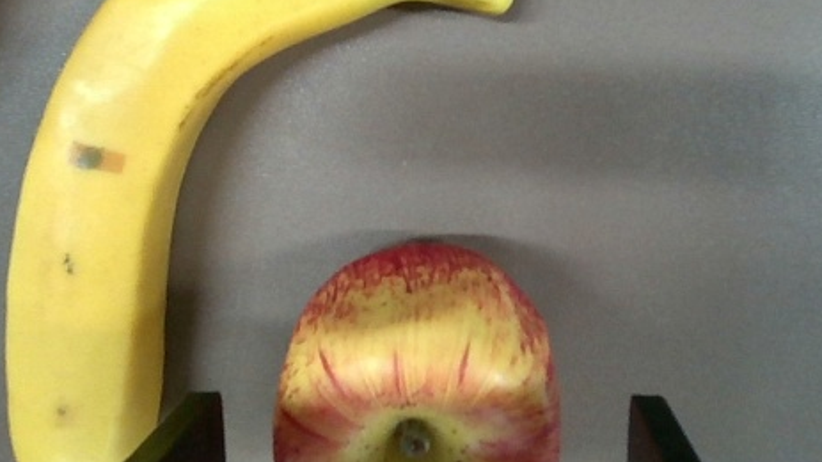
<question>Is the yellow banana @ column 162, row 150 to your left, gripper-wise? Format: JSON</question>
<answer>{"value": true}</answer>
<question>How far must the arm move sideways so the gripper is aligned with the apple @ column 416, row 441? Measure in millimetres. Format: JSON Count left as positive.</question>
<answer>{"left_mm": 1}</answer>
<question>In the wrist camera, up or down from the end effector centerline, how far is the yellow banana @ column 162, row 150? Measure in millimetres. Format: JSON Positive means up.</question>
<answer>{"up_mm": 67}</answer>
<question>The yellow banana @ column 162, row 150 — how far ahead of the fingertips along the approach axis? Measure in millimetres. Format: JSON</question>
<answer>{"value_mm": 9}</answer>
